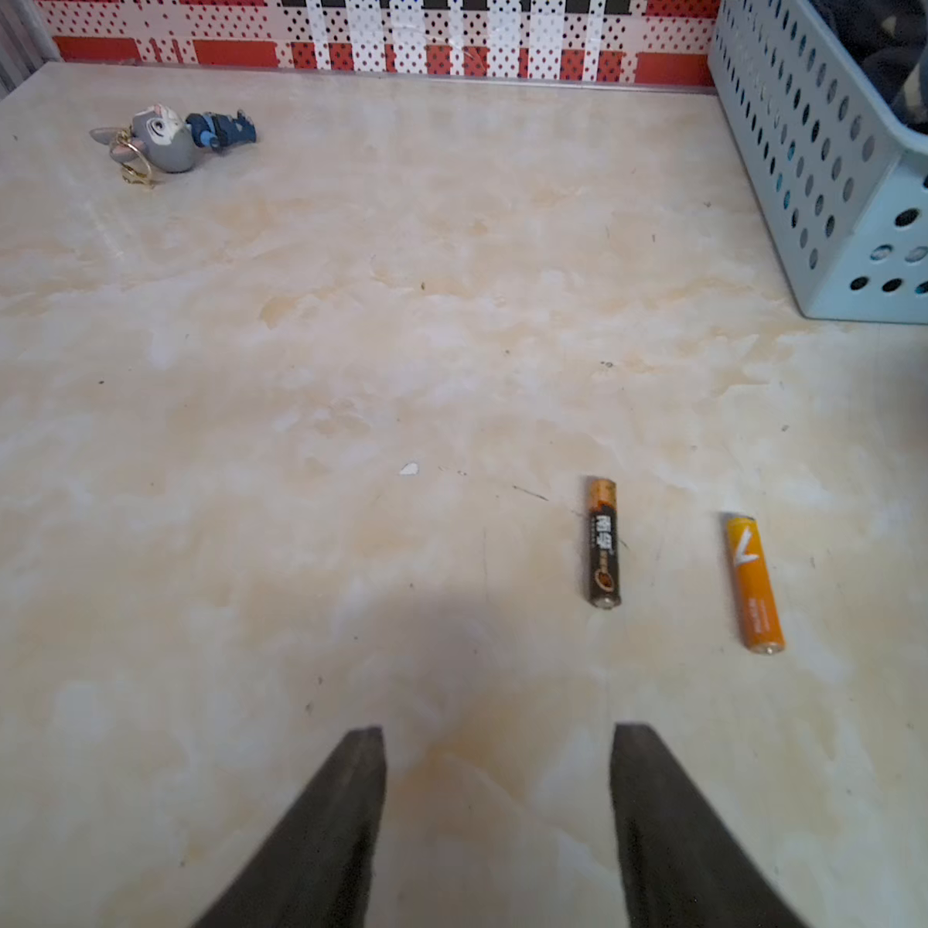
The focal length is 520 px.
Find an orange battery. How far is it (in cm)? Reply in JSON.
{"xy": [747, 555], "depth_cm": 17.9}
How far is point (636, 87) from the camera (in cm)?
38.5
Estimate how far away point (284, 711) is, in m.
0.159
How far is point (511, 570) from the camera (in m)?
0.184
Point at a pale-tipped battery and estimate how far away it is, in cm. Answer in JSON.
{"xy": [603, 585], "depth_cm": 17.2}
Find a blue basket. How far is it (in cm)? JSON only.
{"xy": [897, 210], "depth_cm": 20.2}
